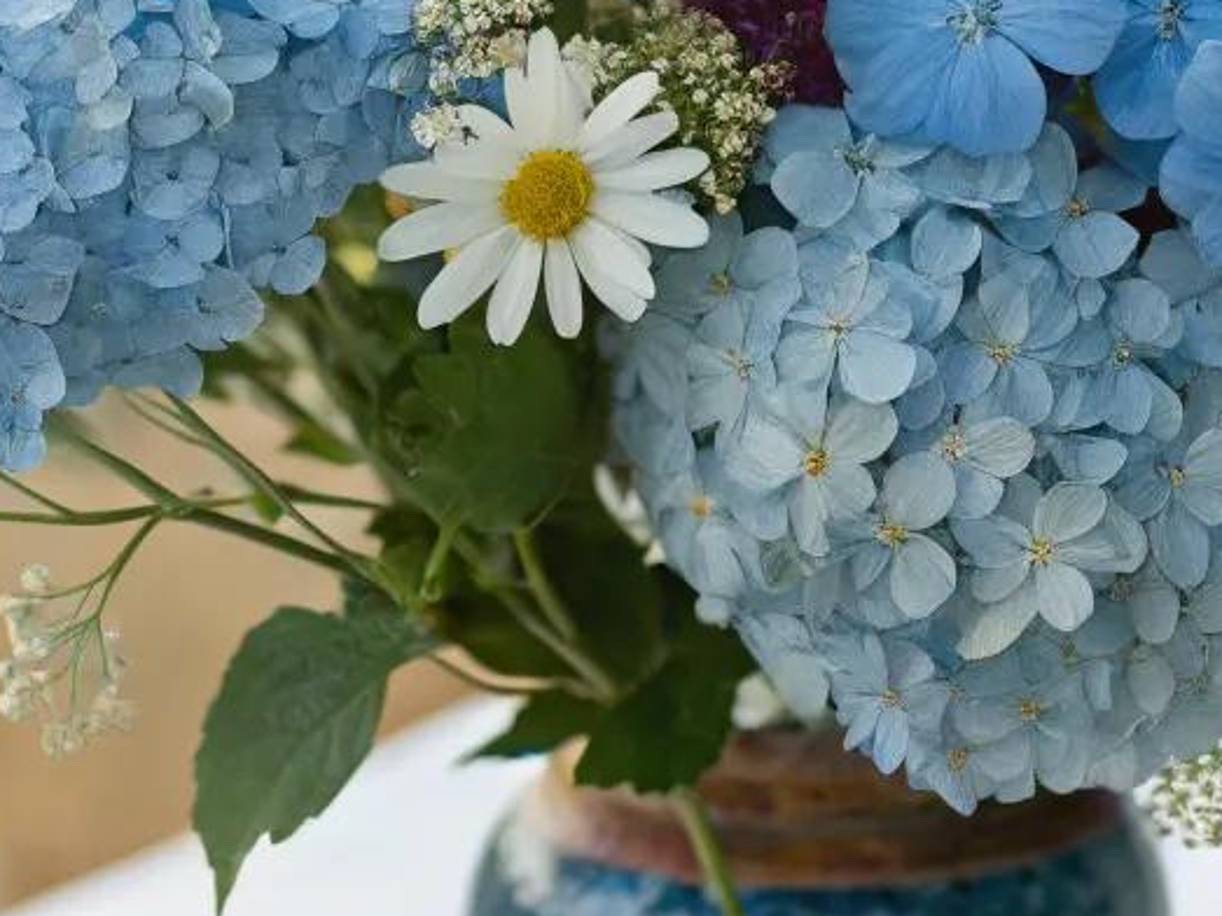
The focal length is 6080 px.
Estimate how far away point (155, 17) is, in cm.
109.7
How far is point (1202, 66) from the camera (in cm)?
112.8
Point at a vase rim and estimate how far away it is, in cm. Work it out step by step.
Location: (814, 821)
Opposite edges: (540, 814), (1115, 821)
Size in pixels = sqrt((1115 - 540)**2 + (821 - 814)**2) = 575 px
Actual size ~ 11.8 cm
Depth = focal length * actual size / size in pixels = 6080 * 11.8 / 575 = 124.8 cm
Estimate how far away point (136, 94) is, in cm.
108.7
